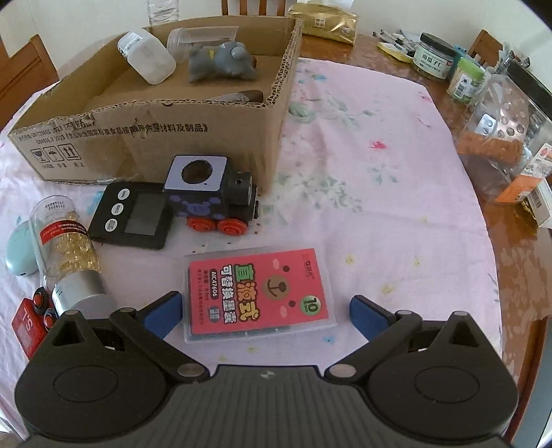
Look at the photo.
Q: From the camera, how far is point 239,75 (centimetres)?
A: about 22.8 cm
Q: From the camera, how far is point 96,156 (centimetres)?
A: about 15.5 cm
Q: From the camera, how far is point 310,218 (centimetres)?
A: about 17.7 cm
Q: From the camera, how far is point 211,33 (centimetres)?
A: about 23.6 cm
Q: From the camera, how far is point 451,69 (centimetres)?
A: about 29.1 cm
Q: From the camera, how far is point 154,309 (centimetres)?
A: about 10.1 cm
